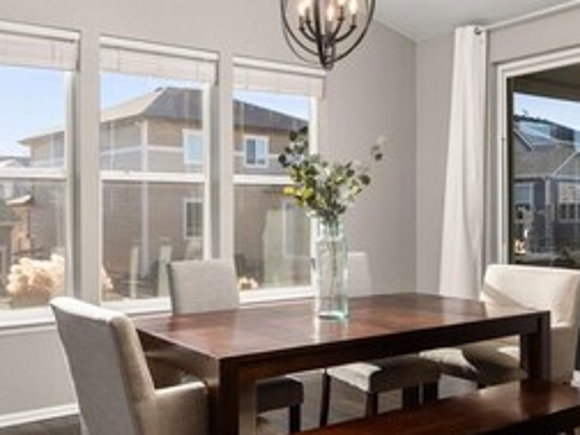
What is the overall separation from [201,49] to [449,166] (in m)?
2.01

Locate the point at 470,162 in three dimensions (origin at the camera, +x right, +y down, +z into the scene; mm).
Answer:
(1307, -397, 5252)

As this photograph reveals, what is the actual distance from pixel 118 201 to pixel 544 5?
3097mm

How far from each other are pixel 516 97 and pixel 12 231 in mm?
3602

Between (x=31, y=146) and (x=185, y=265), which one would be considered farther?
(x=31, y=146)

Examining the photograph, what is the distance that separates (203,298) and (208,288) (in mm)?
56

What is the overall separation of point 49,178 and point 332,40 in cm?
212

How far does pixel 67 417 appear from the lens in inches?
161

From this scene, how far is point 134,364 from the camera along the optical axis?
2.15 m

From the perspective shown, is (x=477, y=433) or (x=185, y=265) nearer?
(x=477, y=433)

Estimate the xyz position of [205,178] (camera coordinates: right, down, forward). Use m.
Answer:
(-0.58, -0.26, 4.85)

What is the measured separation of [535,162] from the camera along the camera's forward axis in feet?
17.1

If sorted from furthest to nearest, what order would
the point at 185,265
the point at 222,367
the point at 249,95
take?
the point at 249,95 > the point at 185,265 > the point at 222,367

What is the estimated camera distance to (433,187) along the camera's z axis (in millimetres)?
5692

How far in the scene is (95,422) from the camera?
2.44m

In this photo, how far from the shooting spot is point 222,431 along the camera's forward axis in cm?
224

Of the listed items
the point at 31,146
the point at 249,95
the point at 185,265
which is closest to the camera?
the point at 185,265

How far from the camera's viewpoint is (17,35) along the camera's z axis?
4051mm

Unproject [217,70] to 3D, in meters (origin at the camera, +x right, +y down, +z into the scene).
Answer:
(-0.49, -0.99, 4.81)

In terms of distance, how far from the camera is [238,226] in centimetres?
498

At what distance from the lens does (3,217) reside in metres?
4.08

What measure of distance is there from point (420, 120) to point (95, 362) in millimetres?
4119

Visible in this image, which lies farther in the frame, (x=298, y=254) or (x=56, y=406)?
(x=298, y=254)
